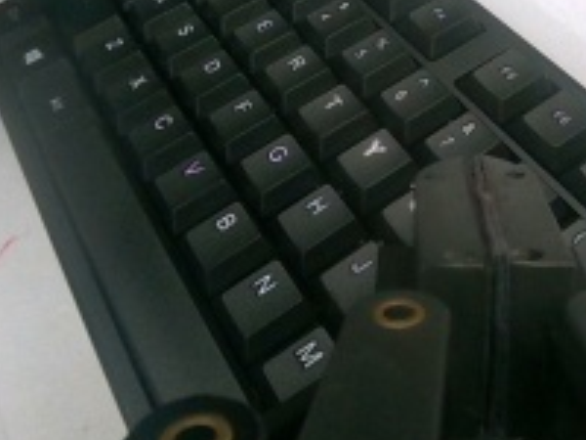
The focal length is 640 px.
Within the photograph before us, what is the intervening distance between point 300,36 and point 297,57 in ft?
0.048

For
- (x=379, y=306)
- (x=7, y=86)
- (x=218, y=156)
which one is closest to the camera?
(x=379, y=306)

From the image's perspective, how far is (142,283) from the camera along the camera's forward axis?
15.0cm

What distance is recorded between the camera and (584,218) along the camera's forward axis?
0.420 feet

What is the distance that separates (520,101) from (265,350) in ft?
0.272

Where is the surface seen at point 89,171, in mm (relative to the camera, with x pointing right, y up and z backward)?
(-50, 13, -171)

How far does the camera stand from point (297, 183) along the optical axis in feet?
0.496

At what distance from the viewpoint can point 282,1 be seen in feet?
0.612

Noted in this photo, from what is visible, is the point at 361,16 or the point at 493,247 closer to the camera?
the point at 493,247

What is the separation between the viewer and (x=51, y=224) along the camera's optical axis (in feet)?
0.557

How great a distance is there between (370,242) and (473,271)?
0.061 m

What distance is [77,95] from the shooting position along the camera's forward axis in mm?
185

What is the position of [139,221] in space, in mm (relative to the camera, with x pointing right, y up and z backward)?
(-35, 0, -159)

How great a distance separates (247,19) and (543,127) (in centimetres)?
9.2

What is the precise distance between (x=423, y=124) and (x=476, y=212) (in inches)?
2.65

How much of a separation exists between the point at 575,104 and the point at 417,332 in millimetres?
98

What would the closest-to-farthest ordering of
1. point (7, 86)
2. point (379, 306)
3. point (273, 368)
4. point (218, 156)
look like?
point (379, 306), point (273, 368), point (218, 156), point (7, 86)

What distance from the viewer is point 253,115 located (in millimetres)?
164

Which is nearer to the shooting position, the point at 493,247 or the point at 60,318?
the point at 493,247

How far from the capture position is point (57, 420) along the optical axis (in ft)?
0.513

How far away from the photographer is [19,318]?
0.173 metres

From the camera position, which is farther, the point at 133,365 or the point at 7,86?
the point at 7,86

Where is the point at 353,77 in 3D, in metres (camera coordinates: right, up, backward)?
(0.016, 0.037, -0.164)
